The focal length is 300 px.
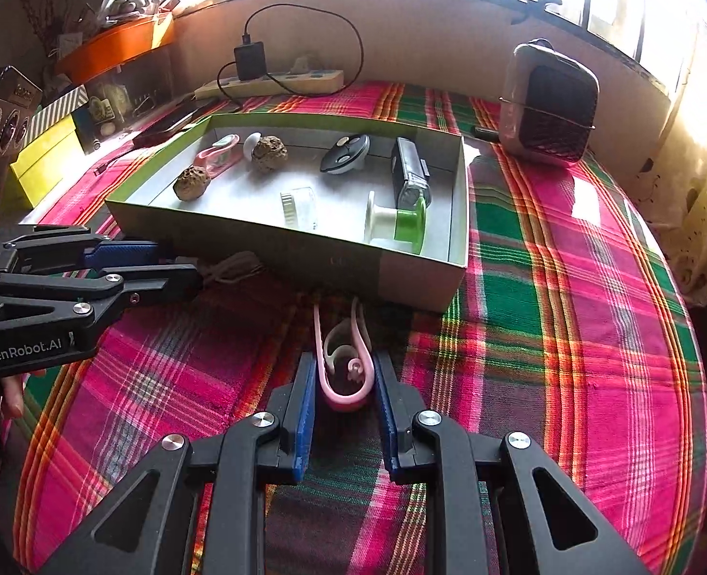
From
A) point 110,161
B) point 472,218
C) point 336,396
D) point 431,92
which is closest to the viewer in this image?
point 336,396

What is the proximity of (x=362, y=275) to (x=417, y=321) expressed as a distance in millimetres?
35

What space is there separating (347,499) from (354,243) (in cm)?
10.6

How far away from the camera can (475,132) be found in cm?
29.5

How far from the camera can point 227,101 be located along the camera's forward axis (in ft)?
1.261

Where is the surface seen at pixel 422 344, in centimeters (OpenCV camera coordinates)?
(3.3, 2.7, 13.6)

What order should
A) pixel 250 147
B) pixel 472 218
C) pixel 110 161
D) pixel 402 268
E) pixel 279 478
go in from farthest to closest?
1. pixel 110 161
2. pixel 250 147
3. pixel 472 218
4. pixel 402 268
5. pixel 279 478

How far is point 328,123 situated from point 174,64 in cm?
53.7

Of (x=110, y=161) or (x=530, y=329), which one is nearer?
(x=530, y=329)

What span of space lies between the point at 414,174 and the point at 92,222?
0.959ft

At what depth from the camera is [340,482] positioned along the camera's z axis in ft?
0.324

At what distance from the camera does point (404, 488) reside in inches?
3.82

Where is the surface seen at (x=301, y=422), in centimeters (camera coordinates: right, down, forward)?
(-1.5, 3.9, 7.8)

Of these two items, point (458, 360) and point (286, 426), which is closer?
point (286, 426)

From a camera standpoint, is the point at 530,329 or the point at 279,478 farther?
the point at 530,329

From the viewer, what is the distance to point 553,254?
0.580 feet

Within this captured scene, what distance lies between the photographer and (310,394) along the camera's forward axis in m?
0.093

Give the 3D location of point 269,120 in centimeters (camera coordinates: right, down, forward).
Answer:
(-7.6, -15.4, 23.4)

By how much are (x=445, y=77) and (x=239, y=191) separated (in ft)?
1.435

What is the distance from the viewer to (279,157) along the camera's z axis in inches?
8.29

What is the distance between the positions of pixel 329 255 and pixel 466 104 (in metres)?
0.421

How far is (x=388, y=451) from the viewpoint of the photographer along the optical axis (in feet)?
0.239

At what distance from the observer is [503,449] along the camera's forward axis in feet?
0.210
